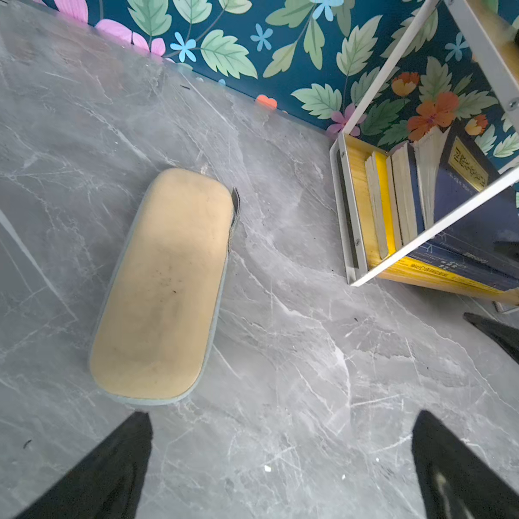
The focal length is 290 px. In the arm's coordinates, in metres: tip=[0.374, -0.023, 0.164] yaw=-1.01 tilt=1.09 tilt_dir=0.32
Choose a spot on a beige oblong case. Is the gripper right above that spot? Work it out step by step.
Beige oblong case: at (158, 316)
Where the gripper would land: (195, 448)
Gap right in the picture ≈ -0.044 m
Gap up in the picture ≈ 0.070 m
Picture right, in the arm's axes = (cos(yaw), sin(yaw)) = (cos(-1.01), sin(-1.01)) = (0.532, -0.847)
Picture up, in the arm's axes = (-sin(yaw), cos(yaw)) = (0.847, 0.532)
Move = gap right · picture right + gap up · picture up = -0.044 · (0.532, -0.847) + 0.070 · (0.847, 0.532) = (0.036, 0.075) m
Target = tip + move = (0.374, -0.023) + (0.036, 0.075) = (0.410, 0.052) m
Length of the move = √(0.036² + 0.075²) = 0.083 m
Lined up (within 0.02 m)? 0.083 ≥ 0.02, so no
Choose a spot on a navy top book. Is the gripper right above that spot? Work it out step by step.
Navy top book: at (466, 171)
Where the gripper would land: (195, 448)
Gap right in the picture ≈ 0.253 m
Gap up in the picture ≈ 0.259 m
Picture right, in the arm's axes = (cos(yaw), sin(yaw)) = (cos(-1.01), sin(-1.01)) = (0.532, -0.847)
Picture up, in the arm's axes = (-sin(yaw), cos(yaw)) = (0.847, 0.532)
Move = gap right · picture right + gap up · picture up = 0.253 · (0.532, -0.847) + 0.259 · (0.847, 0.532) = (0.354, -0.077) m
Target = tip + move = (0.374, -0.023) + (0.354, -0.077) = (0.728, -0.100) m
Length of the move = √(0.354² + (-0.077)²) = 0.362 m
Lined up (within 0.02 m)? 0.362 ≥ 0.02, so no
